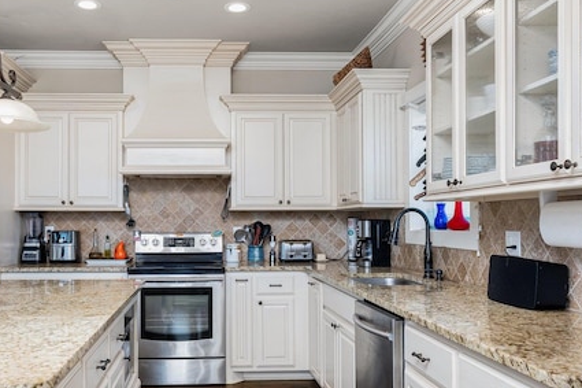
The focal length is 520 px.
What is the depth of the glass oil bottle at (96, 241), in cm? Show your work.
Edges: (95, 227), (95, 258)
Actual size ≈ 26.6 cm
Size in the image = 258 - 227 = 31 px
Depth = focal length * actual size / size in the image = 520 * 26.6 / 31 = 446.2 cm
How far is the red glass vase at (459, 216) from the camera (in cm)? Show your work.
Edges: (458, 200), (458, 231)
Actual size ≈ 17.1 cm
Size in the image = 231 - 200 = 31 px
Depth = focal length * actual size / size in the image = 520 * 17.1 / 31 = 286.8 cm
